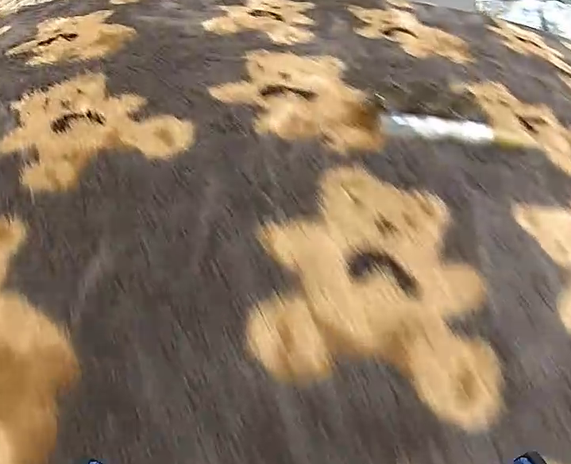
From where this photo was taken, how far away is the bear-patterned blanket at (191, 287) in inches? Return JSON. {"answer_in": 7}
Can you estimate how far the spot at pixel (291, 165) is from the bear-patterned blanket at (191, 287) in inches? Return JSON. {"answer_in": 4}
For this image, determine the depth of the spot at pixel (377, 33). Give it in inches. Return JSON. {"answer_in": 16}
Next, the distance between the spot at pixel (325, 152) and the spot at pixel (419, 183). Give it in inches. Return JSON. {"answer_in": 2}
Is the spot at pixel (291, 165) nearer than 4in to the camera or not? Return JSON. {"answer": false}
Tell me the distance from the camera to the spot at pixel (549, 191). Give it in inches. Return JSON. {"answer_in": 10}
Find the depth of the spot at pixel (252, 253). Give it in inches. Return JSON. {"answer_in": 8}
